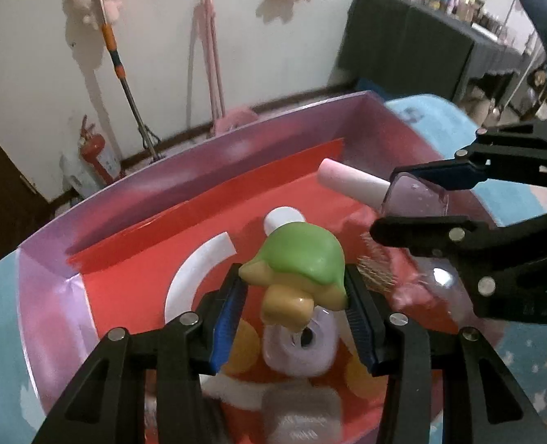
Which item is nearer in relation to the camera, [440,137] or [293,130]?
[293,130]

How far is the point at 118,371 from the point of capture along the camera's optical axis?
5.1 cm

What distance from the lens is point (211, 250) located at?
188mm

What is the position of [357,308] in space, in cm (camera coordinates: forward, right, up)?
(8.7, 3.1, -3.3)

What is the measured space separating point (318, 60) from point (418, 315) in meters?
1.405

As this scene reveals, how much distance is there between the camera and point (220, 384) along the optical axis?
0.471 feet

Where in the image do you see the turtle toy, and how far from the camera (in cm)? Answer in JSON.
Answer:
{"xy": [300, 260], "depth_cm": 9.3}

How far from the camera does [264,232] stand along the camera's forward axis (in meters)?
0.196

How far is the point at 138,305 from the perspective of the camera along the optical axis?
0.166 m

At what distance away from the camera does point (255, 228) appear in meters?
0.197

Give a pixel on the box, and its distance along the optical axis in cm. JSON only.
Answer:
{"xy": [143, 194], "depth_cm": 15.4}

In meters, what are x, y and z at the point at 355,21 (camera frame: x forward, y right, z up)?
(0.950, 0.408, 1.040)

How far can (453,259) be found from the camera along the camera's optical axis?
0.087 meters

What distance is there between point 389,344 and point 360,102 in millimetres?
191

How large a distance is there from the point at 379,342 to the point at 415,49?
3.952 ft

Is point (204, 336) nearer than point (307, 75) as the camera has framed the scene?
Yes

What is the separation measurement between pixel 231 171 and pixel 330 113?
0.301 ft

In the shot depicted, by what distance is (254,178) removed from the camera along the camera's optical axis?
192 millimetres

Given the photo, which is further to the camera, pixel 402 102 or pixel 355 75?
pixel 355 75
